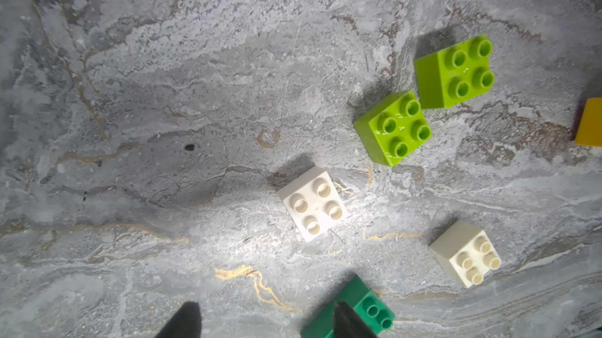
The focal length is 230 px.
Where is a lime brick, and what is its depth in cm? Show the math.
Location: (455, 74)
Opposite edges: (447, 48), (466, 100)
Apparent span = sqrt((466 - 447)**2 + (100 - 48)**2) = 55 px
Physical span ~ 3.0 cm
Depth = focal length * physical span / apparent span = 230 * 3.0 / 55 = 12.5 cm
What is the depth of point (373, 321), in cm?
16.8
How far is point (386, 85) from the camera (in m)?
0.153
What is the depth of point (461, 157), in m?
0.171
